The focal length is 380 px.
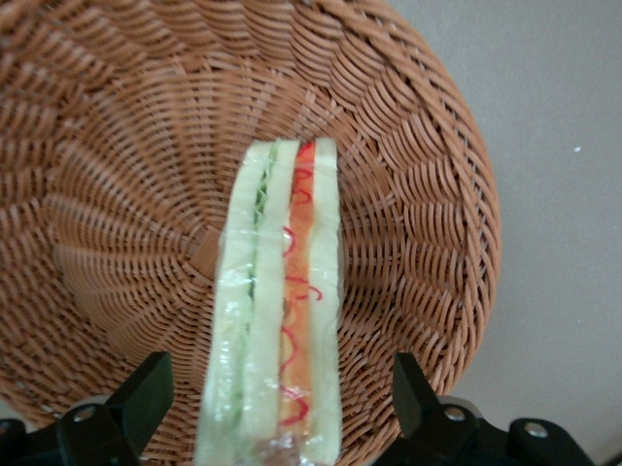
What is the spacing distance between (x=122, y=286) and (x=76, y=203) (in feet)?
0.188

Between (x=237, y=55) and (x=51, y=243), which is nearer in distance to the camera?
(x=237, y=55)

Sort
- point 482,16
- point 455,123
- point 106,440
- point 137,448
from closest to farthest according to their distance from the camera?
point 106,440 → point 137,448 → point 455,123 → point 482,16

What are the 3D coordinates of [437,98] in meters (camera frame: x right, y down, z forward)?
(0.051, -0.057, 0.154)

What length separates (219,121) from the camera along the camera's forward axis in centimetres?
20.4

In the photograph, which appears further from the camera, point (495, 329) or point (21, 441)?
point (495, 329)

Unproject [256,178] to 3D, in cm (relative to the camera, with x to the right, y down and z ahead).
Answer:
(-2.7, -2.8, 17.7)

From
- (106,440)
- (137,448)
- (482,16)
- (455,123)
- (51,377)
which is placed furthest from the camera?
(51,377)

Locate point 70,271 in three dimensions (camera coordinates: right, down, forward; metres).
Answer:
(-0.153, 0.021, 0.236)

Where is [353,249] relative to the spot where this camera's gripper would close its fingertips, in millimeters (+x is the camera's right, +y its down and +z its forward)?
(35, -46, 53)

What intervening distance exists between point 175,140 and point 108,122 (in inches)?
1.51

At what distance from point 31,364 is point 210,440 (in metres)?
0.168

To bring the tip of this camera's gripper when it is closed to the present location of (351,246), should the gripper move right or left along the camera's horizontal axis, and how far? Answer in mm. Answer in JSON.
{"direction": "right", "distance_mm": 34}

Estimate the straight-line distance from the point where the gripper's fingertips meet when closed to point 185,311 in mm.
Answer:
102

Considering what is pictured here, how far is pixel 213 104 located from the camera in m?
0.201

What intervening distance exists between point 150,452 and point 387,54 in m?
0.261

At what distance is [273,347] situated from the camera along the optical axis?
135 mm

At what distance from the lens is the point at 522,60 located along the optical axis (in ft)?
0.638

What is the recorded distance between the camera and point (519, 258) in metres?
0.229

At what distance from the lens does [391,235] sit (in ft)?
0.702

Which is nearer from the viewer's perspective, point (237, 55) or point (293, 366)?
point (293, 366)

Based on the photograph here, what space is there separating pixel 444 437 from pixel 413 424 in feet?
0.075

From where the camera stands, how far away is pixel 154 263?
231 mm

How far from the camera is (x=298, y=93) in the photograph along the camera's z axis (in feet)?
0.645

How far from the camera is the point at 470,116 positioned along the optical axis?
157 mm

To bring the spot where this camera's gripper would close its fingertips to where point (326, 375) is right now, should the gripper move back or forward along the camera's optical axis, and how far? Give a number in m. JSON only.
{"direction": "back", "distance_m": 0.027}

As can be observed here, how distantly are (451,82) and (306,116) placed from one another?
76 mm
